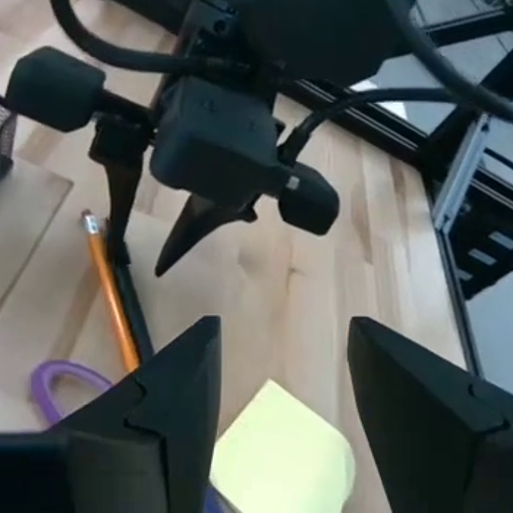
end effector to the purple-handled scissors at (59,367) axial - 0.120 m
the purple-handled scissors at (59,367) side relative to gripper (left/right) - Left
